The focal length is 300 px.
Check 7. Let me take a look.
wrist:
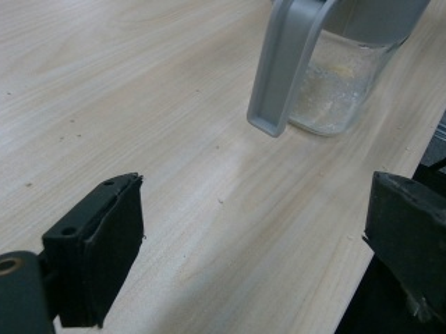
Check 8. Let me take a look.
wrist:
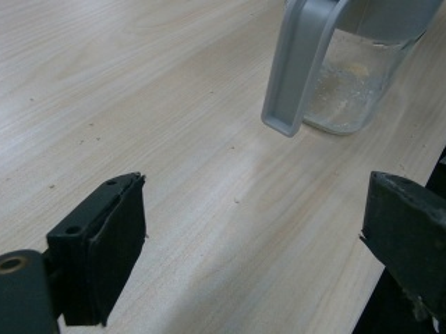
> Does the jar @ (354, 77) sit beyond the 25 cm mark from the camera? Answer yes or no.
No
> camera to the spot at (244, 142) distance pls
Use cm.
19.3 cm
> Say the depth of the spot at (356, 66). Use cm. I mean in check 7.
15.6 cm
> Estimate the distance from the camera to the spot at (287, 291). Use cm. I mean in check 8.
14.1 cm
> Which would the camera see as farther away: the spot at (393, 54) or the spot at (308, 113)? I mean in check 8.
The spot at (308, 113)
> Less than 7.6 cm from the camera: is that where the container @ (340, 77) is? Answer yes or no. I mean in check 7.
No
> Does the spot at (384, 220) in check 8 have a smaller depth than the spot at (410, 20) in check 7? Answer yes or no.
Yes
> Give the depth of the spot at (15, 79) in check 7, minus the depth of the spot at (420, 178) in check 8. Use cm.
2.9 cm
